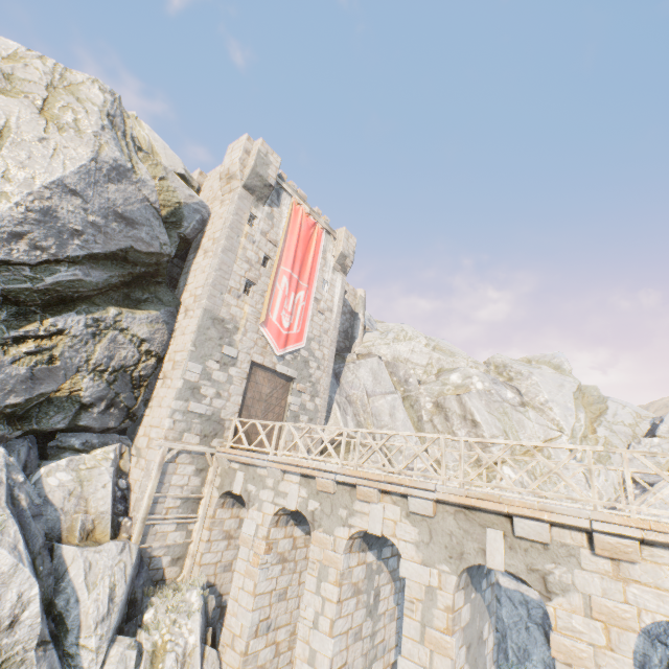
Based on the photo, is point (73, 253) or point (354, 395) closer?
point (73, 253)

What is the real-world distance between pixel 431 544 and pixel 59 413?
38.1 feet

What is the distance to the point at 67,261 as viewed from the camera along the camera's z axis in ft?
34.0

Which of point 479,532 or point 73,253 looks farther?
point 73,253

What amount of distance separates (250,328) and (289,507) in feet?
26.4

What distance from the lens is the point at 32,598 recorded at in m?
7.47

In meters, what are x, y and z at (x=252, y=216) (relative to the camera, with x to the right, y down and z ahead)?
(-4.07, -5.84, 16.61)

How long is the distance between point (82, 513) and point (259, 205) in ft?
46.8

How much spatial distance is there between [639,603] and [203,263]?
1680 cm

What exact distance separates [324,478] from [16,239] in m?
10.8

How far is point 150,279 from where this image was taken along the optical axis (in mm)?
14531

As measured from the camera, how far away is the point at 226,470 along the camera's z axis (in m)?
13.1

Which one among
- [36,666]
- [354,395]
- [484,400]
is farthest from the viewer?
[484,400]

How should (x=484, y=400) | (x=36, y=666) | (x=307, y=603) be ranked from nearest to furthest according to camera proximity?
(x=36, y=666)
(x=307, y=603)
(x=484, y=400)

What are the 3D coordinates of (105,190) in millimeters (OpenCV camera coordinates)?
(-7899, -4948, 11516)

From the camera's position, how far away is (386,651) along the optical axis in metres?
10.5

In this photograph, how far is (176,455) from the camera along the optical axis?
40.5ft

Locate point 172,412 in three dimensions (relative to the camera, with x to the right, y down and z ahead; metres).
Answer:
(-5.99, 2.89, 12.41)

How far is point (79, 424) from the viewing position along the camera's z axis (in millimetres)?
11000

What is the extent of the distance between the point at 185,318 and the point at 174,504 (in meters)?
7.25

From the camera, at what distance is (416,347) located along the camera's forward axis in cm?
2881

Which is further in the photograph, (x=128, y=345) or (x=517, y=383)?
(x=517, y=383)

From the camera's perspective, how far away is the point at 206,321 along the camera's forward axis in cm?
1389
